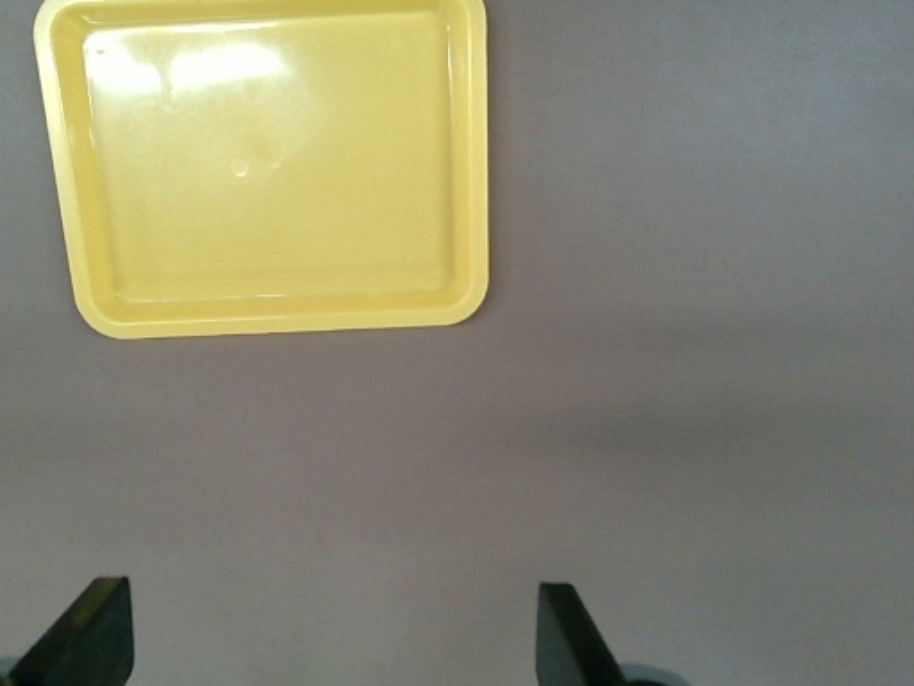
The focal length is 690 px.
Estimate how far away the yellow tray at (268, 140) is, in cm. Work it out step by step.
True size ≈ 33.4 cm
Opposite edges: (54, 163), (486, 143)
Size in the image = sqrt((486 - 54)^2 + (163 - 143)^2) = 432 px
Distance from the camera = focal length * true size / size in the image = 690 * 33.4 / 432 = 53.3 cm
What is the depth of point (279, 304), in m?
0.578
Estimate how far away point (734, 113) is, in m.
0.543
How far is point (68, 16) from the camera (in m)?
0.510
